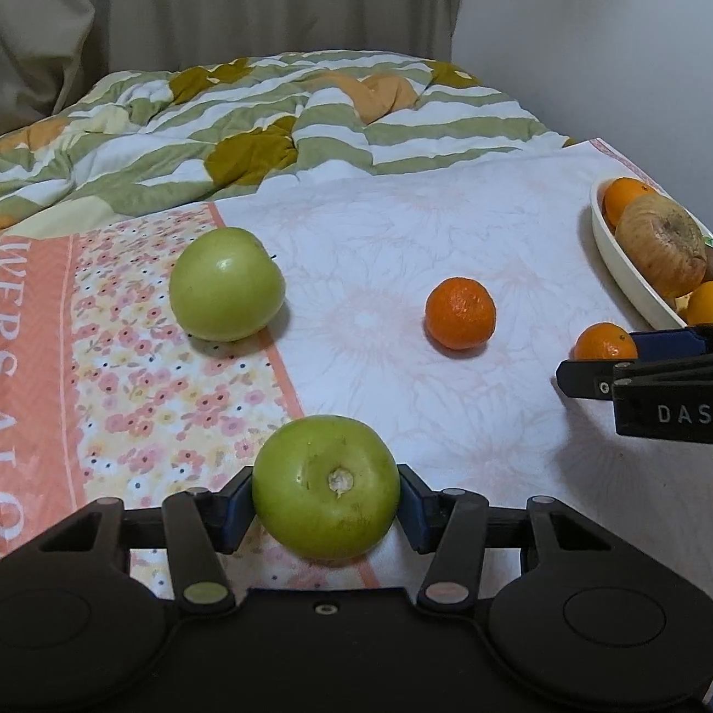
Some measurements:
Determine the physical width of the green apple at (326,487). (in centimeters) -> 4.8 cm
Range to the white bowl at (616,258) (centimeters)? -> 21.2 cm
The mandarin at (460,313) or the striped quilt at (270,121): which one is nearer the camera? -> the mandarin
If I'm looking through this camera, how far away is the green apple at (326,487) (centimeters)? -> 12.2 cm
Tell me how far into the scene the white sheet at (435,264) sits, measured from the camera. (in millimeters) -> 234 mm
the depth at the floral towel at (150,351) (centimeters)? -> 20.1 cm
